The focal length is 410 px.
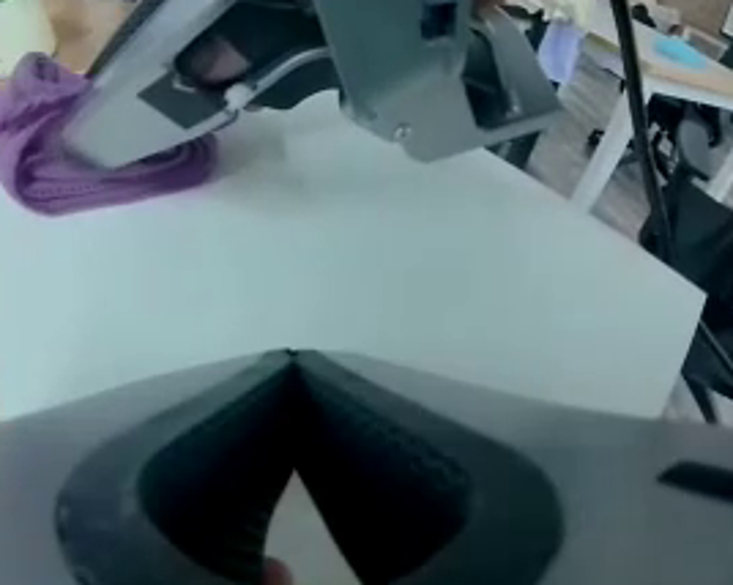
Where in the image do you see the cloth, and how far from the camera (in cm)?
(69,168), 12.5 cm

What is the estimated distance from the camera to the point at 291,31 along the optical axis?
0.288 feet

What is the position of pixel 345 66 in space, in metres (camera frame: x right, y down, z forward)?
(-0.003, -0.047, 0.078)

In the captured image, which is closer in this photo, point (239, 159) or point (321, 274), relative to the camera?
point (321, 274)

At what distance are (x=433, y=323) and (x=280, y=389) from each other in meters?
0.067

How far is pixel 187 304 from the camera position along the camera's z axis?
5.31 inches

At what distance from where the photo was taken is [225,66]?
0.300 feet

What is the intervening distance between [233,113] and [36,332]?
9.0 centimetres

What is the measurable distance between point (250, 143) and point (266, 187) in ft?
0.109

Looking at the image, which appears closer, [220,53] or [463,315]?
[220,53]

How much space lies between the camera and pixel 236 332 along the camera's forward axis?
0.135 m

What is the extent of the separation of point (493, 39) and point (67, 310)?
0.171 m

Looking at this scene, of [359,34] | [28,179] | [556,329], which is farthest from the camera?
[556,329]

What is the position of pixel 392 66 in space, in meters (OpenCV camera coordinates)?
(0.007, -0.048, 0.081)

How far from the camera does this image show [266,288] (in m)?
0.144

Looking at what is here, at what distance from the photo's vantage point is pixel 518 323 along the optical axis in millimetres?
157

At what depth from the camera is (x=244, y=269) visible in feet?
0.475

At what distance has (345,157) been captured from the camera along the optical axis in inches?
7.58
